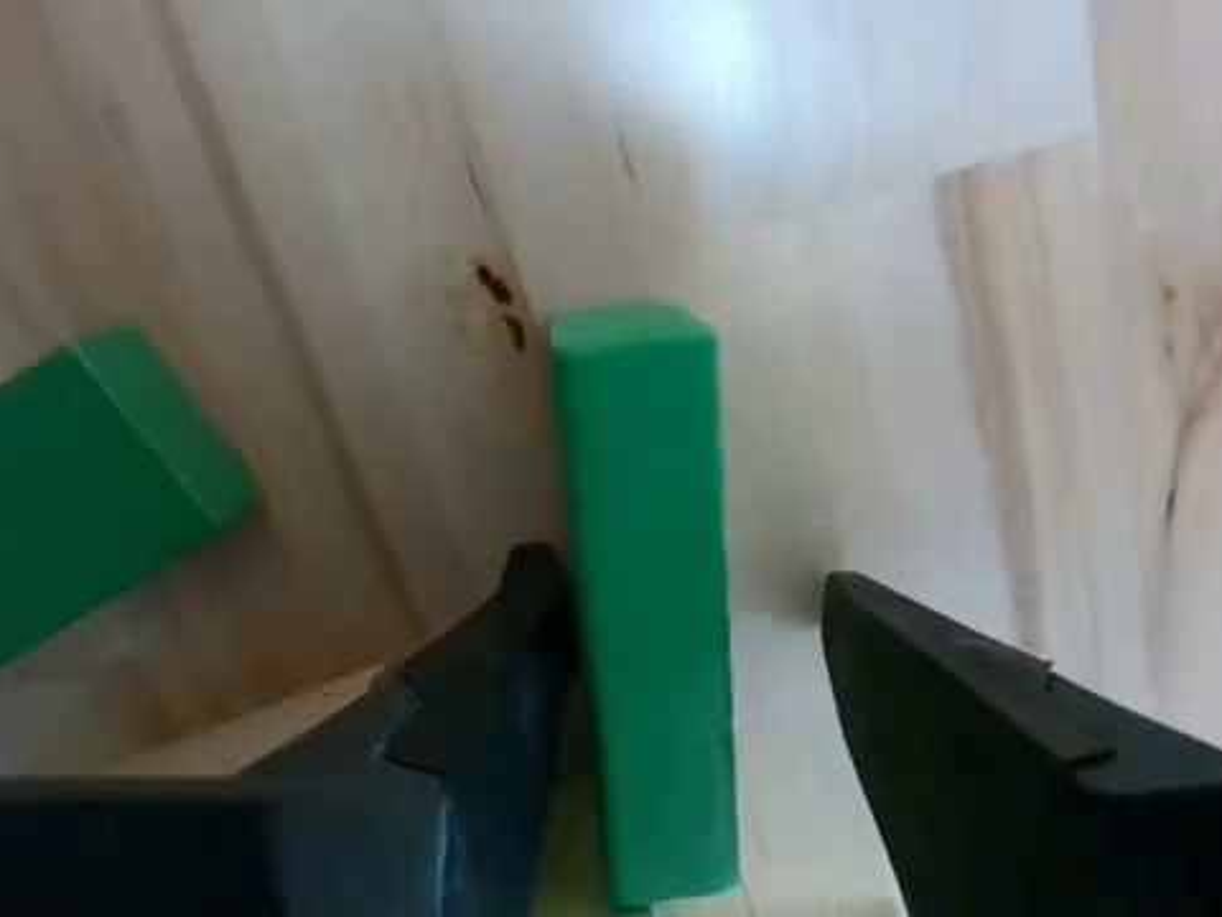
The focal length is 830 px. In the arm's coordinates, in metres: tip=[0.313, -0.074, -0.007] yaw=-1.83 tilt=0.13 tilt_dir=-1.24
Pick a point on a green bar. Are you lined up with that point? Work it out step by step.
Green bar: pixel (1, 551)
Where the gripper would land: (708, 602)
Offset right in the image ~ -0.078 m
Offset up in the image ~ 0.016 m
Image right, in the arm's axes = (cos(yaw), sin(yaw)) = (cos(-1.83), sin(-1.83)) = (-0.256, -0.967)
Image up, in the arm's axes = (-sin(yaw), cos(yaw)) = (0.967, -0.256)
Move = offset right * image right + offset up * image up = -0.078 * (-0.256, -0.967) + 0.016 * (0.967, -0.256) = (0.035, 0.071) m
Goal = tip + move = (0.313, -0.074) + (0.035, 0.071) = (0.348, -0.003) m
Distance to move = sqrt(0.035**2 + 0.071**2) = 0.079 m
Lined up (within 0.02 m)? 0.079 >= 0.02, so no
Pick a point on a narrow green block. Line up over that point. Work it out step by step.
Narrow green block: pixel (642, 551)
Where the gripper would land: (708, 602)
Offset right in the image ~ -0.012 m
Offset up in the image ~ 0.018 m
Image right, in the arm's axes = (cos(yaw), sin(yaw)) = (cos(-1.83), sin(-1.83)) = (-0.256, -0.967)
Image up, in the arm's axes = (-sin(yaw), cos(yaw)) = (0.967, -0.256)
Move = offset right * image right + offset up * image up = -0.012 * (-0.256, -0.967) + 0.018 * (0.967, -0.256) = (0.020, 0.007) m
Goal = tip + move = (0.313, -0.074) + (0.020, 0.007) = (0.333, -0.067) m
Distance to move = sqrt(0.020**2 + 0.007**2) = 0.021 m
Lined up before moving (within 0.02 m)? 0.021 >= 0.02, so no
